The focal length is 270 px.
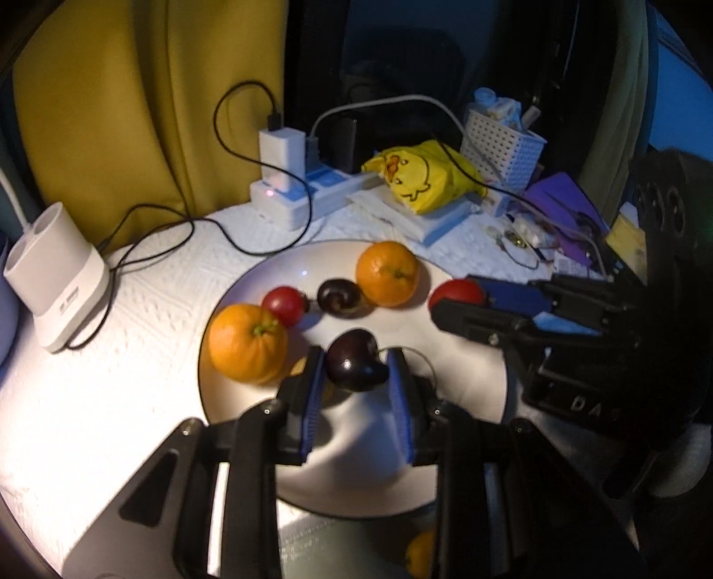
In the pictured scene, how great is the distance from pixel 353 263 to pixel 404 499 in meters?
0.157

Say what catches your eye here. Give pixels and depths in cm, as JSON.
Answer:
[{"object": "dark cherry", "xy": [354, 365], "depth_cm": 10.7}]

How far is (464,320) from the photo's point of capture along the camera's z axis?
0.125 meters

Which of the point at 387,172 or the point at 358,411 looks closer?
the point at 358,411

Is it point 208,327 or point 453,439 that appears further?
point 208,327

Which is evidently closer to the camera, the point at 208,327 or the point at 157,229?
the point at 208,327

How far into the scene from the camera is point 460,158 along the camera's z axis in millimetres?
284

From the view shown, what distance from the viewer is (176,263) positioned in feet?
0.672

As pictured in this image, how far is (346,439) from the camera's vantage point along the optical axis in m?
0.130

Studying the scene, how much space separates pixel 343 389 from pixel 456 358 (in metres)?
0.092

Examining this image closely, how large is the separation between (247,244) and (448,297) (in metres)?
0.180

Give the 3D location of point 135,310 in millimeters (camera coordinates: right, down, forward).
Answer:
(-174, 18, 166)

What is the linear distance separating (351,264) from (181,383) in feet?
0.476

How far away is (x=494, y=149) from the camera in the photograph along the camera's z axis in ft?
0.998

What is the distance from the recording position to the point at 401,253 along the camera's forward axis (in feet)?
0.571

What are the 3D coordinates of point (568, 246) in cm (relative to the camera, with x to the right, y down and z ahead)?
(26.4, -5.2, 25.8)

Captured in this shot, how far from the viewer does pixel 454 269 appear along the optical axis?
0.240 meters

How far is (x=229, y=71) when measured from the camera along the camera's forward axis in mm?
158
